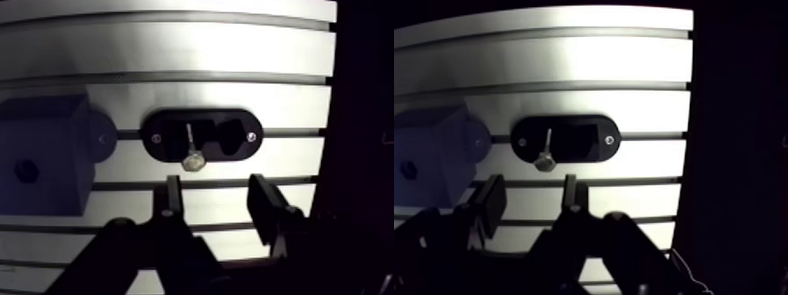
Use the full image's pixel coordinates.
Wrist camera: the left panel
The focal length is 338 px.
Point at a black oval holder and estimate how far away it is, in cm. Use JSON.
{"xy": [224, 135], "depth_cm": 25.6}
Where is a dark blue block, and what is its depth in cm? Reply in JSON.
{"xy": [31, 157], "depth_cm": 21.9}
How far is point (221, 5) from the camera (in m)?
0.247
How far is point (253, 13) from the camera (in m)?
0.250
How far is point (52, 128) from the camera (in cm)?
21.2
